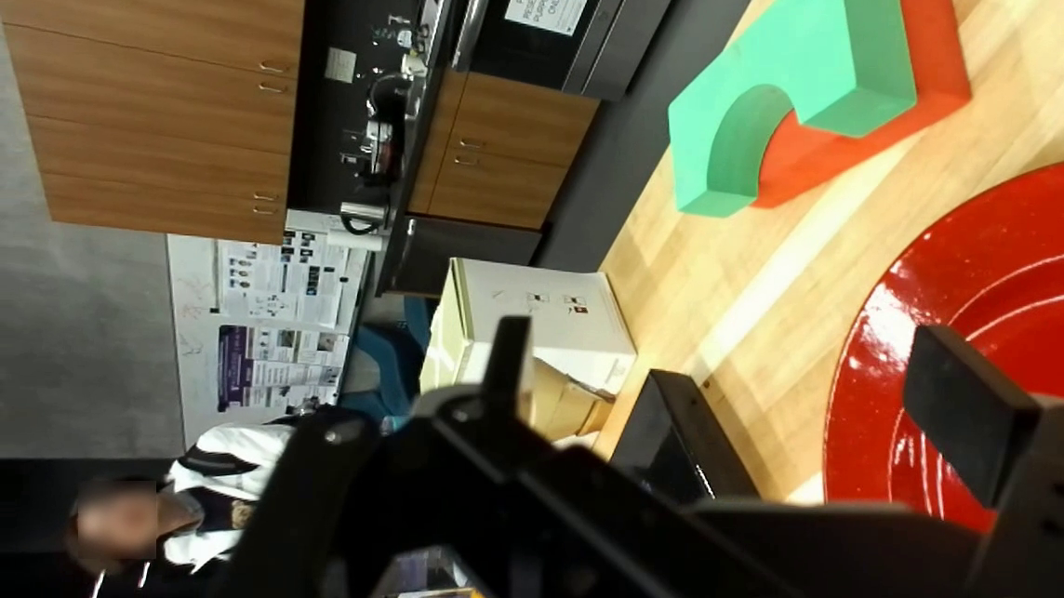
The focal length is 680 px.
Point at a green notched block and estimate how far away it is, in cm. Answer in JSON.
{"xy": [816, 61], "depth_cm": 31.2}
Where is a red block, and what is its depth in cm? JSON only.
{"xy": [812, 154], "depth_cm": 36.9}
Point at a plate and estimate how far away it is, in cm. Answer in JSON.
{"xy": [1047, 269], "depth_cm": 26.8}
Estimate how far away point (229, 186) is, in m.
3.29
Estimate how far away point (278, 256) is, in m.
4.28
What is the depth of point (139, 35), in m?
2.65
